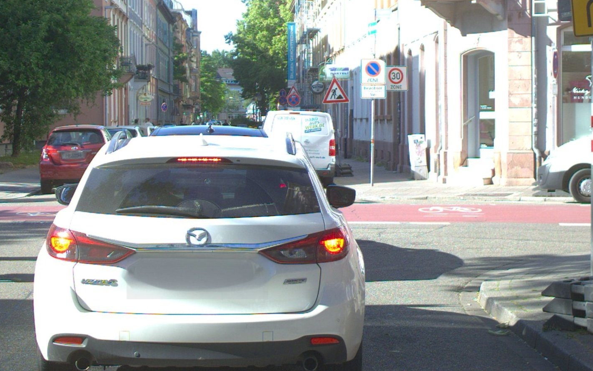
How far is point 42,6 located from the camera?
4575cm

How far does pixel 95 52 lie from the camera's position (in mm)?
44796

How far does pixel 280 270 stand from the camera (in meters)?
7.24

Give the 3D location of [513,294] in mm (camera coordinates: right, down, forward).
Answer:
(1839, 920, 12238)

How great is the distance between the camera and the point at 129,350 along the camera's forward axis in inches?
282

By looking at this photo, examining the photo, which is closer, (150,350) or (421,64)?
(150,350)

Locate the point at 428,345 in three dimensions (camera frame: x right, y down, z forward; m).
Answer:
(0.93, 1.11, 10.09)

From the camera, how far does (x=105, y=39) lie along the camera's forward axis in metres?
45.7

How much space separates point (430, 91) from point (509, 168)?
745 centimetres

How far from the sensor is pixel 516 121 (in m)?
31.5

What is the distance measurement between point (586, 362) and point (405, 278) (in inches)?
209

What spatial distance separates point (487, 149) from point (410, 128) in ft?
39.8

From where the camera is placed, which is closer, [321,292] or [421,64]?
[321,292]

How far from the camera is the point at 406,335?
418 inches

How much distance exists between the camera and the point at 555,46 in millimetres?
31076

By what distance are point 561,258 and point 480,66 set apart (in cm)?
1724

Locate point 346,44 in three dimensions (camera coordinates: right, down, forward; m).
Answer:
(2.52, -7.04, 72.23)

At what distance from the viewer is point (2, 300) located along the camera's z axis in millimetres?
12343

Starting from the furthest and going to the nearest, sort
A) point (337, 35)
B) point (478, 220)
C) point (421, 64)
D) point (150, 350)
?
1. point (337, 35)
2. point (421, 64)
3. point (478, 220)
4. point (150, 350)

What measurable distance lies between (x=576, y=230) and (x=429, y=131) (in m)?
19.5

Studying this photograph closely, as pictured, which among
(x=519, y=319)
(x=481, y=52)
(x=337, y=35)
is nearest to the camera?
(x=519, y=319)

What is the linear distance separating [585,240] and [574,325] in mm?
8631

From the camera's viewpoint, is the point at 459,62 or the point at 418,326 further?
the point at 459,62
